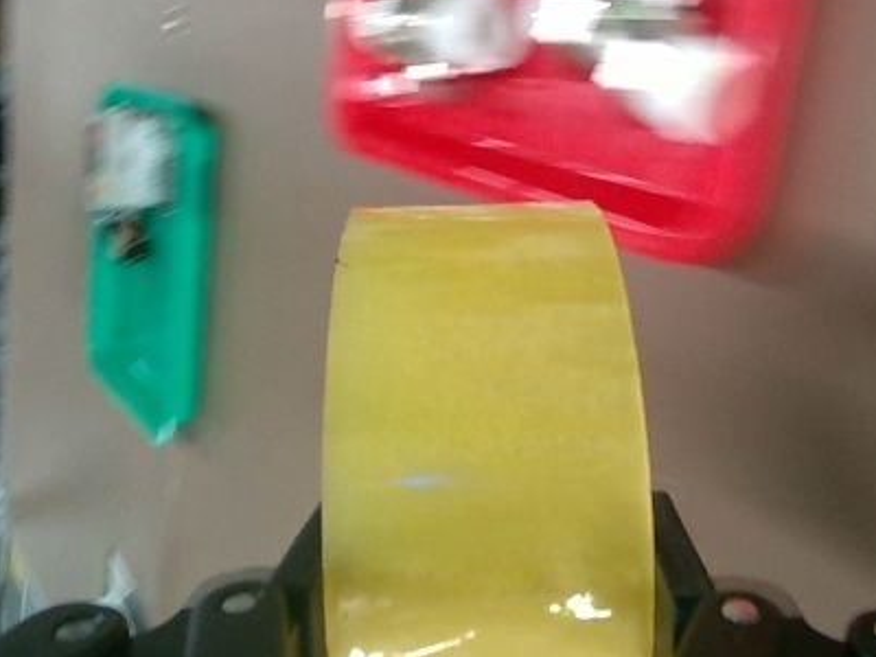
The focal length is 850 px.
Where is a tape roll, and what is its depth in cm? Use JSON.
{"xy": [487, 474], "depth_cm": 15.1}
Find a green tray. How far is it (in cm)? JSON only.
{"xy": [147, 307], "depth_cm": 89.5}
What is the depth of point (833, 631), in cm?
34.2
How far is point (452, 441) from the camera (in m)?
0.152
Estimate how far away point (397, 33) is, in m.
0.470
